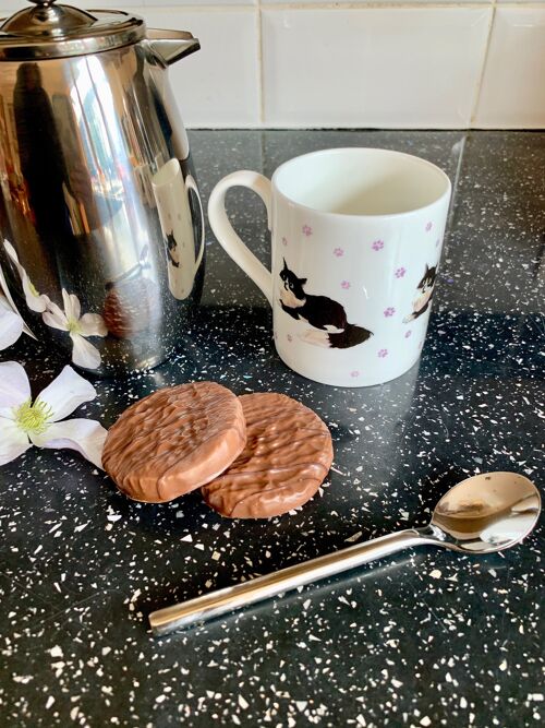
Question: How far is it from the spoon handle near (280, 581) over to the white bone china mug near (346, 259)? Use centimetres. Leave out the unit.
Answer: 12.5

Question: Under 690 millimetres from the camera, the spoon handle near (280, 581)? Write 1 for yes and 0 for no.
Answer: 1

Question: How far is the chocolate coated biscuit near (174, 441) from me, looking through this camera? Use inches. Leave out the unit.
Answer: 13.2

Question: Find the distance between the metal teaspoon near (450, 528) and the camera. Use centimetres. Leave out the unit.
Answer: 32.4

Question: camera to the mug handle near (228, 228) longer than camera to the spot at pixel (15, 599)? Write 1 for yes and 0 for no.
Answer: 1

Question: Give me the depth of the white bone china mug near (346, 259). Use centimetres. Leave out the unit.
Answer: 34.6

